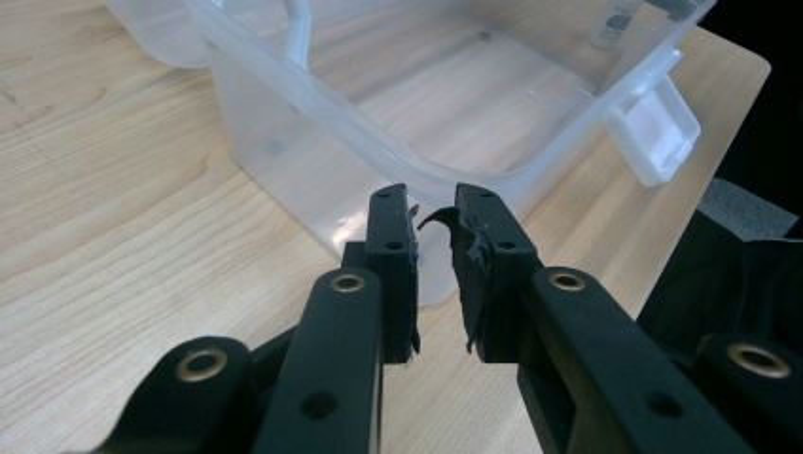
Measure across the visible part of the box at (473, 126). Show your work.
Real span ≈ 27.4 cm
Edges: (228, 126), (697, 126)
Span in pixels = 697 − 228 = 469 px
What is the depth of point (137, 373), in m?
0.180
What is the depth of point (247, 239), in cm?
22.8
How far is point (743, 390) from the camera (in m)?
0.054
